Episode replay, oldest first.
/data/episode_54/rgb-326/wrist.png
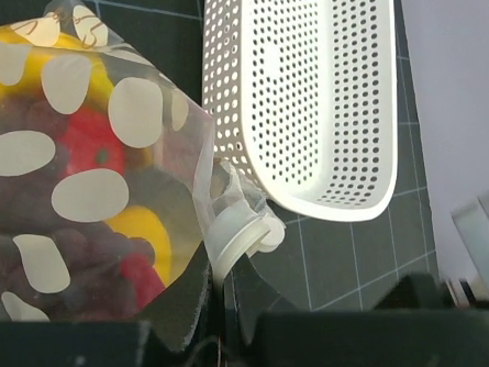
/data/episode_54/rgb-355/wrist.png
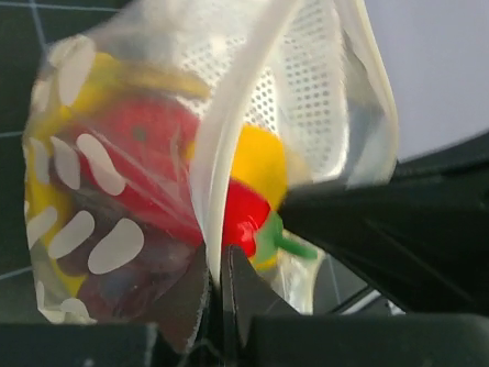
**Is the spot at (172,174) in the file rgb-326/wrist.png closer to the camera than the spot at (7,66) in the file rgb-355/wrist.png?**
yes

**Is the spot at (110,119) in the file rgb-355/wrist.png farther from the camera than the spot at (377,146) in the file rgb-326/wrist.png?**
no

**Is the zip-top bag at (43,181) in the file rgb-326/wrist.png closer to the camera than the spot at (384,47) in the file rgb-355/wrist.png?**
yes

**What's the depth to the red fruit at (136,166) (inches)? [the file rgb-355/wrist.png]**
6.4 in

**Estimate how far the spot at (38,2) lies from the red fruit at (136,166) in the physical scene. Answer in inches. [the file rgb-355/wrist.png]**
11.3 in

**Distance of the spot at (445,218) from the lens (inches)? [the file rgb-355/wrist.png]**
5.8 in

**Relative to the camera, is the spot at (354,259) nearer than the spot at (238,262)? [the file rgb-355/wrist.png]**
no

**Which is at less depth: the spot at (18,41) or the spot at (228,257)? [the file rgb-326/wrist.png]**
the spot at (228,257)

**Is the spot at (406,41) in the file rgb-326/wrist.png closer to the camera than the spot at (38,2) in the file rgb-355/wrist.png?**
no

